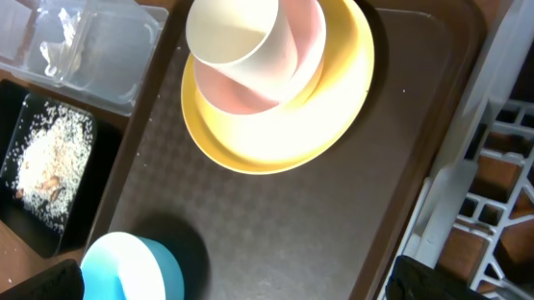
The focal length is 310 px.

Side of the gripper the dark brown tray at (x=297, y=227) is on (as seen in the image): right
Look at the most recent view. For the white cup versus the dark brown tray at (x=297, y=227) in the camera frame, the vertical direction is up.
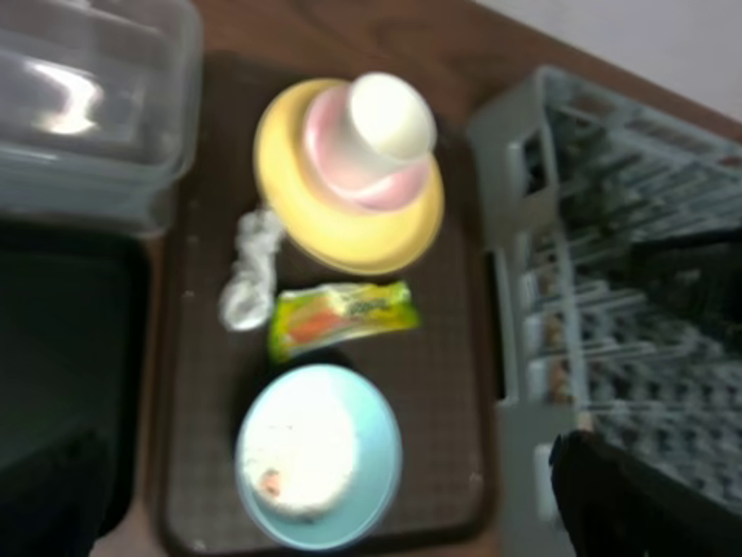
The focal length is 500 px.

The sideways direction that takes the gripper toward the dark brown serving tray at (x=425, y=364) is right.
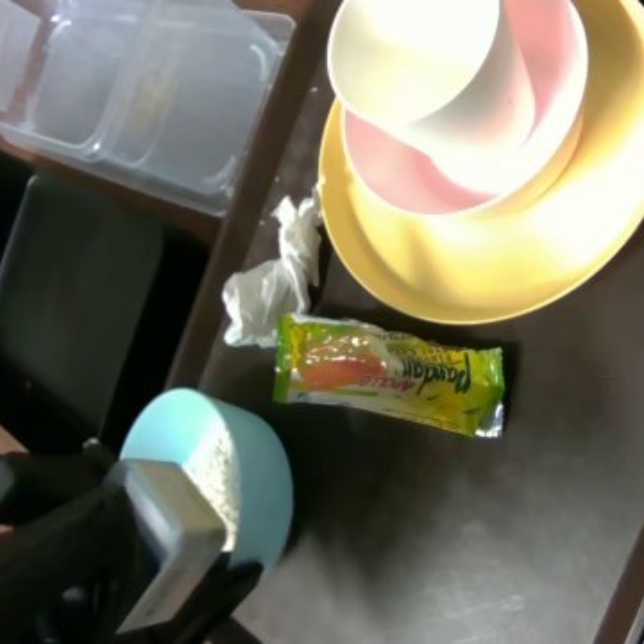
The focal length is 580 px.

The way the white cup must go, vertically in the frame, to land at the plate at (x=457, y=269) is down.
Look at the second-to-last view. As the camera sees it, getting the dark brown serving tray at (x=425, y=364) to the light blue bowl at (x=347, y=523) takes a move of 2.9 in to the left, 3.9 in down and 3.9 in back.
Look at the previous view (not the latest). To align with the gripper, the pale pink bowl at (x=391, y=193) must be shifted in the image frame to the left.
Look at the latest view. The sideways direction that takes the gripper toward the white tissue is left.
